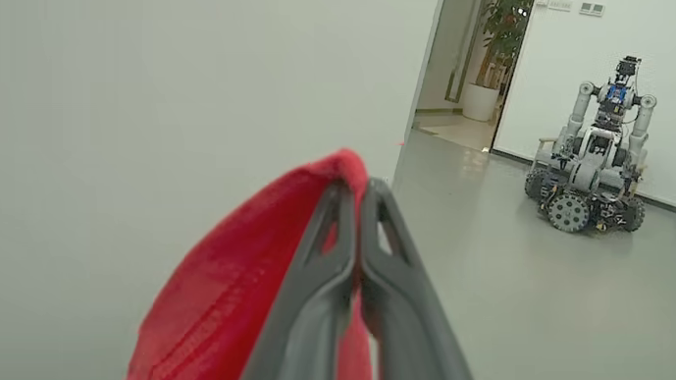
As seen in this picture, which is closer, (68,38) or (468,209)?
(68,38)

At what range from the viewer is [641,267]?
2.340m

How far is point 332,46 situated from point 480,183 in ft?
8.472

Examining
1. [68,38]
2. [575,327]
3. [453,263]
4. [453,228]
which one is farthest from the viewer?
[453,228]

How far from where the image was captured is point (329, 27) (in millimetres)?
802

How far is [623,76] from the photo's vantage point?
2.743 m

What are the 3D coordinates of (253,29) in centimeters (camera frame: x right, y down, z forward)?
(-12.0, -23.0, 68.1)

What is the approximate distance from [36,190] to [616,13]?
390.5 cm

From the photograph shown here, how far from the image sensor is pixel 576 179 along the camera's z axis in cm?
264.4

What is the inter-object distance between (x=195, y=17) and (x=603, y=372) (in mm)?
1577

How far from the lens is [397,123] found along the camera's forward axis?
3.530 ft

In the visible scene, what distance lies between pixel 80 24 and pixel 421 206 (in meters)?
2.264

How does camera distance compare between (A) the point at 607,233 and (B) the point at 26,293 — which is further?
(A) the point at 607,233

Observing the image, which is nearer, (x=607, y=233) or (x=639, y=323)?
(x=639, y=323)

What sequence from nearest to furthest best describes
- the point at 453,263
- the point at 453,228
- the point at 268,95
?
the point at 268,95 → the point at 453,263 → the point at 453,228

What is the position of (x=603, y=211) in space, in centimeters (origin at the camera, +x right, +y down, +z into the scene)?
(148.1, 12.0, 265.4)

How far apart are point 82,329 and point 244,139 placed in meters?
0.341

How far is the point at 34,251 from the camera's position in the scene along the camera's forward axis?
0.550 metres

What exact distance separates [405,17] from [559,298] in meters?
1.429

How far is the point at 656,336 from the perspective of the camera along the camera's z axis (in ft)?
5.789

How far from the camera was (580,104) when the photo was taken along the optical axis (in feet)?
9.496

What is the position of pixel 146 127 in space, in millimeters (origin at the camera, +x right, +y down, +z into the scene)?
(-241, -80, 603)

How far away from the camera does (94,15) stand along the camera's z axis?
1.669 feet
